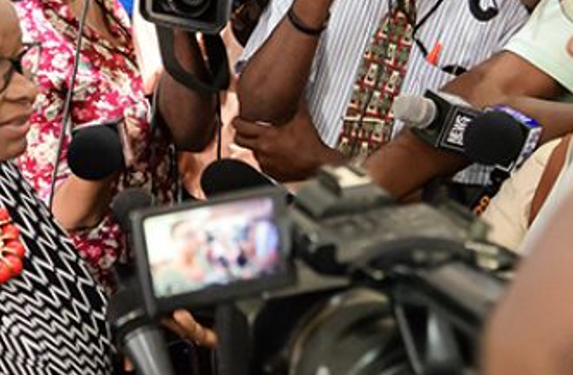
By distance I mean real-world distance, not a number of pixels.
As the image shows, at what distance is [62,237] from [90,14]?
690 millimetres

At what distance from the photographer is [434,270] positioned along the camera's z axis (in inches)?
28.6

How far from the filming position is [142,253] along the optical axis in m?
0.87

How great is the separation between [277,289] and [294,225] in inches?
1.9

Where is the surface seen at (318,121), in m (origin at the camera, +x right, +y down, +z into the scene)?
(0.06, -0.12, 2.08)

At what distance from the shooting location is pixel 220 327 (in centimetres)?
95

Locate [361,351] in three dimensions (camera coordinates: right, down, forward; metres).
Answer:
(0.05, 0.11, 0.78)

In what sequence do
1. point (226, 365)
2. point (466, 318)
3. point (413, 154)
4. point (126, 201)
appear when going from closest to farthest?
point (466, 318) < point (226, 365) < point (126, 201) < point (413, 154)

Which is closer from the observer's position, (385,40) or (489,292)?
(489,292)

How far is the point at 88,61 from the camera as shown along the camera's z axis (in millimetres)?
2132

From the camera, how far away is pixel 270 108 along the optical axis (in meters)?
2.02

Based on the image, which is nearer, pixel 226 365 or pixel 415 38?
pixel 226 365

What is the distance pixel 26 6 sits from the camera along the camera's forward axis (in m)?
2.09

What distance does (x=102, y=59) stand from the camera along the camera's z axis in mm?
2171

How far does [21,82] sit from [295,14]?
613 mm

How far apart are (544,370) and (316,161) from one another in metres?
1.54

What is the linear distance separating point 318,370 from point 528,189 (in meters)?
0.85

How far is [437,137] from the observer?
1684 mm

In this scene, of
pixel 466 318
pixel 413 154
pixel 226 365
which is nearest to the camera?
pixel 466 318

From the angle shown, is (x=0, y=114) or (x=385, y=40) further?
(x=385, y=40)

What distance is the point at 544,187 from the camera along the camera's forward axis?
1.52 metres

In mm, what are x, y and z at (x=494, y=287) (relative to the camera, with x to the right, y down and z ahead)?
(125, 60, 691)

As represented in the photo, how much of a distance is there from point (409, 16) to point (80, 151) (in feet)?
2.12
